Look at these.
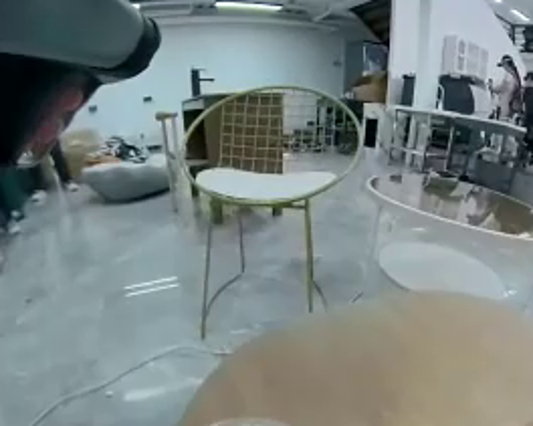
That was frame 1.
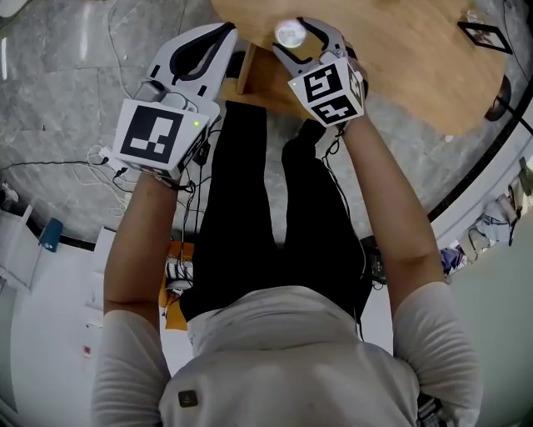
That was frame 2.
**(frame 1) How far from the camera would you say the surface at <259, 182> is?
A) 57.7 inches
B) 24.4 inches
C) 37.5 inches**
C

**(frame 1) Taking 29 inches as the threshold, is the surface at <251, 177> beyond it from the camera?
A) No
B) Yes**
B

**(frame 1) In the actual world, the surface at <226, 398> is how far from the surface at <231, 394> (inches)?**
0.2 inches

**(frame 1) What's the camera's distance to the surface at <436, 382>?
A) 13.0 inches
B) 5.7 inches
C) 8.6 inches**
C

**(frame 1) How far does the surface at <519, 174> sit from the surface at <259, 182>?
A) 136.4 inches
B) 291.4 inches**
A

